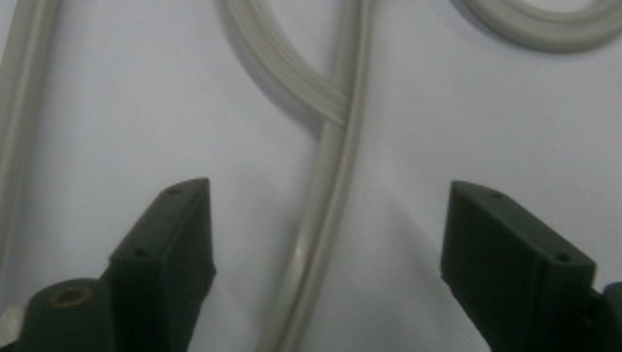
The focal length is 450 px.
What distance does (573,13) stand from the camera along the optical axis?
5.31 inches

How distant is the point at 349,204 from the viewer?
119 millimetres

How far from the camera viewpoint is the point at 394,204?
12.0 centimetres

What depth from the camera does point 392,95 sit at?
129 millimetres

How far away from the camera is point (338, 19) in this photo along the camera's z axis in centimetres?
13.5

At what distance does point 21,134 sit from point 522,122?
13.8 centimetres

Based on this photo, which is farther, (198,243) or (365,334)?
(365,334)

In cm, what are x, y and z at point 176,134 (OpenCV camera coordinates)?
(-3.7, -1.1, 12.2)

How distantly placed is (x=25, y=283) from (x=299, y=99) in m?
0.085

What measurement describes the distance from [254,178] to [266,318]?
36mm

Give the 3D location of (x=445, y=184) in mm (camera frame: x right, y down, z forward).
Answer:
(36, 2, 123)

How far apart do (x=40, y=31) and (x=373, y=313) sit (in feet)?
0.402

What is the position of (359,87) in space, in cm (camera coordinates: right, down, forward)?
(1.3, -2.4, 12.4)

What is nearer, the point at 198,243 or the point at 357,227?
the point at 198,243

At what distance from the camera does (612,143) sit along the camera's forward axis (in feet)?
0.423

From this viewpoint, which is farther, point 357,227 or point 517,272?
point 357,227

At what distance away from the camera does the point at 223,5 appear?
0.441ft

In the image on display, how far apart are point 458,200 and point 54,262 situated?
0.098m

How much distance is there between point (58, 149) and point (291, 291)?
0.074m

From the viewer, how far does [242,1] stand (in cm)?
13.2

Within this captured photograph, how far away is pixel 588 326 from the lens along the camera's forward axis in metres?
0.066
